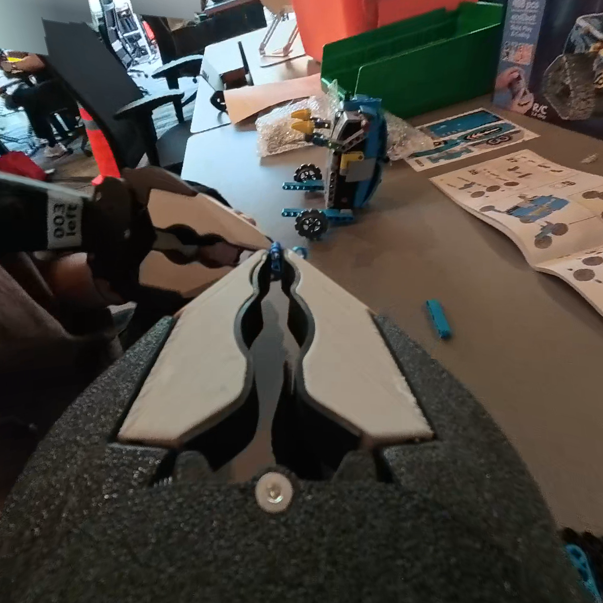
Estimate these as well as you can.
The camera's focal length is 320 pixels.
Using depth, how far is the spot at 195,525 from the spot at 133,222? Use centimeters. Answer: roughly 20.6 centimeters
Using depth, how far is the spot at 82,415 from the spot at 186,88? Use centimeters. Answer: roughly 380.6 centimeters
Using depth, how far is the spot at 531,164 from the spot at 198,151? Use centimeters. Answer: roughly 56.8 centimeters
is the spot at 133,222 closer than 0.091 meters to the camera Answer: no
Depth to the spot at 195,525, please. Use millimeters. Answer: Its depth is about 48 millimeters.
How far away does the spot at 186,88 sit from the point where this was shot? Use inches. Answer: It's roughly 118.8 inches from the lens.
